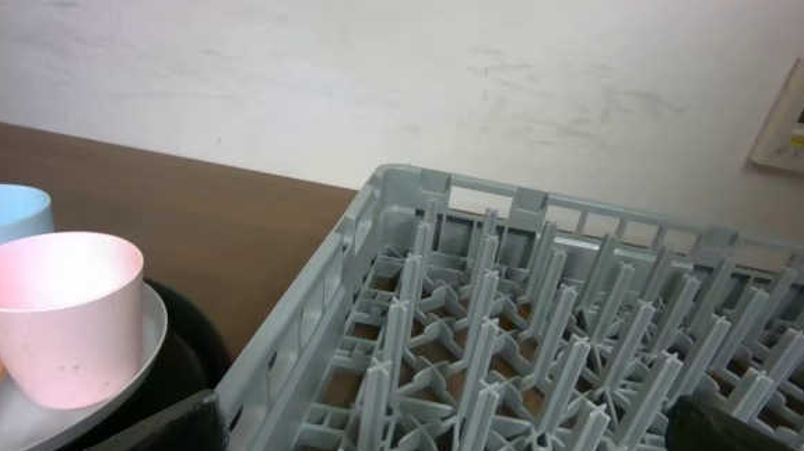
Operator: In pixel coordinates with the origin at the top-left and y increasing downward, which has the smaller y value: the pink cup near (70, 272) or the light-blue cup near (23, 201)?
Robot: the light-blue cup
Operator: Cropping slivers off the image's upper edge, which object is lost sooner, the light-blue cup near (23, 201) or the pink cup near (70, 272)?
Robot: the light-blue cup
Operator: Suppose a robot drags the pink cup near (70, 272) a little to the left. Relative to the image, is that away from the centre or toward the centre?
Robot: away from the centre
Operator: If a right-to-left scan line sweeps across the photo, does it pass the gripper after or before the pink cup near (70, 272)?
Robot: before
